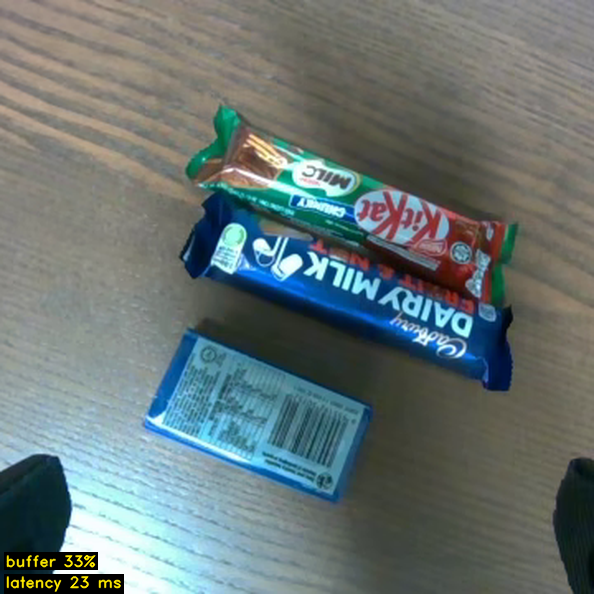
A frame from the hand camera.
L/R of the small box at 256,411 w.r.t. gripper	left
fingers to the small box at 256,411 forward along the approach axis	87 mm
